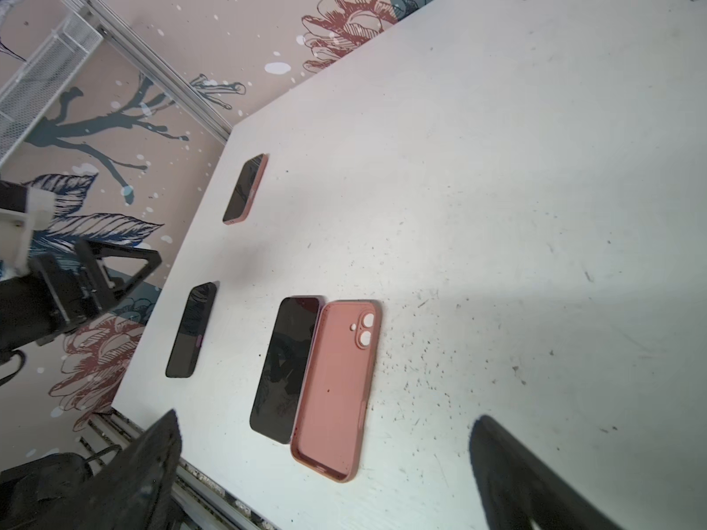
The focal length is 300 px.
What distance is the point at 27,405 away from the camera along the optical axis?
495 millimetres

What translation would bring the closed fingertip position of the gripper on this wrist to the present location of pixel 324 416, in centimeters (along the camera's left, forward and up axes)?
(1.9, 19.7, -8.9)

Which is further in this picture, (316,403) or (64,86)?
(64,86)

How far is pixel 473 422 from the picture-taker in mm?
230

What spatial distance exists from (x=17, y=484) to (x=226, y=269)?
1.101 feet

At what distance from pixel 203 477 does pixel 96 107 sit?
0.73 meters

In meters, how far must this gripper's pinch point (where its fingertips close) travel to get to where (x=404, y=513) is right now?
0.19

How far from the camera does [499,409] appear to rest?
0.23m

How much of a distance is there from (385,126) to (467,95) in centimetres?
11.0

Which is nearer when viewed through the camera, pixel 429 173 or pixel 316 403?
pixel 316 403

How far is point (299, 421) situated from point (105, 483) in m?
0.26

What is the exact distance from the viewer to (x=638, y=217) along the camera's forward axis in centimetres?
23.2

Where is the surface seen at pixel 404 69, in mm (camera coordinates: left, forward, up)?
(-76, 468, 285)

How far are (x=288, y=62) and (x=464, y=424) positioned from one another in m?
0.72

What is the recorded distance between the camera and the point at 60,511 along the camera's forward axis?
56 millimetres

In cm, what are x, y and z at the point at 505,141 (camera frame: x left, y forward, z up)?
(-15.2, 31.6, 11.8)

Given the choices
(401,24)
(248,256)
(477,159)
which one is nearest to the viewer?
(477,159)

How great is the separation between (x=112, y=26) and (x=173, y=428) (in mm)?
901

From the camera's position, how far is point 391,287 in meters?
0.32

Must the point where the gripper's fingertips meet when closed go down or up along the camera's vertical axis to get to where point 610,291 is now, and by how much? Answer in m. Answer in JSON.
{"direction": "up", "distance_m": 0.032}

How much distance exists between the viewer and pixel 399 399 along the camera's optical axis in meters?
0.26

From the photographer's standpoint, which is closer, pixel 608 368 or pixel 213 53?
pixel 608 368

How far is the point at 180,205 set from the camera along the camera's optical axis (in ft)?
2.44

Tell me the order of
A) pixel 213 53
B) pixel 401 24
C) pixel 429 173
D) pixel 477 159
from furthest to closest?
pixel 213 53 → pixel 401 24 → pixel 429 173 → pixel 477 159

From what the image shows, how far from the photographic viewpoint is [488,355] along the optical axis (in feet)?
0.80

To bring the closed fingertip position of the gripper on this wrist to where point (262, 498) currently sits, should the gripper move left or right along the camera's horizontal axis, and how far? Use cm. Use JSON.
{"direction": "left", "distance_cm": 8.2}

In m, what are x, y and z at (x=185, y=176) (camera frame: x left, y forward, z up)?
(0.454, 0.759, 0.223)
